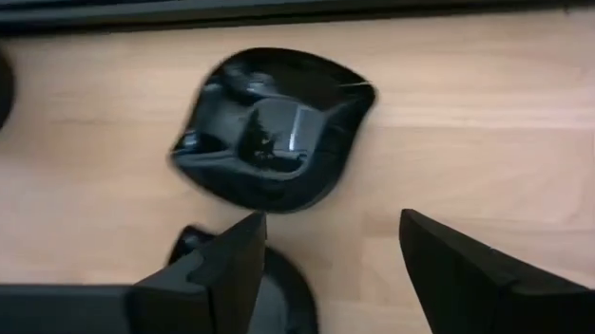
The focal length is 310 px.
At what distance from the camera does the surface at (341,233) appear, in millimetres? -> 165 millimetres
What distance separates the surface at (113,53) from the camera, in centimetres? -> 21.4 centimetres
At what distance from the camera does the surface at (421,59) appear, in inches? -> 6.6 inches
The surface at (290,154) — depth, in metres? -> 0.146 metres
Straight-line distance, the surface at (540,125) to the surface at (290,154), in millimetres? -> 126 millimetres
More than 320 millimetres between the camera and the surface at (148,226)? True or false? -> false
